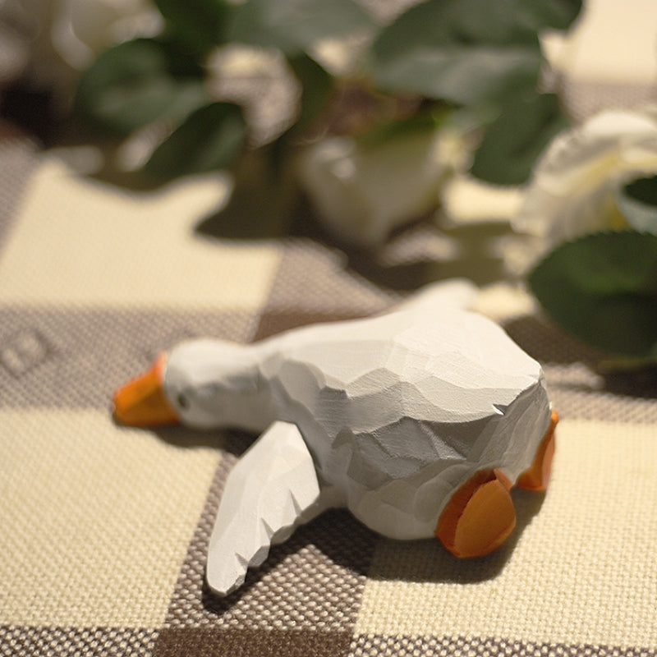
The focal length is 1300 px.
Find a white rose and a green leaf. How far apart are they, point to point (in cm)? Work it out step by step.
White rose: pixel (378, 180), depth ≈ 32.6 cm
Green leaf: pixel (140, 86), depth ≈ 34.0 cm
Difference in the image plane ≈ 6.7 cm
Depth difference = 34.0 − 32.6 = 1.4 cm
Straight-line distance = √(difference in the image plane² + depth difference²) = √(6.7² + 1.4²) = 6.8 cm
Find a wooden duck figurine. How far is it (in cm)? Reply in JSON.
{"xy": [364, 428], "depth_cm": 24.4}
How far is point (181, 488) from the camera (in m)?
0.27
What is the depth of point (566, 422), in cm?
27.7
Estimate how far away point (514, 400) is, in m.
0.24
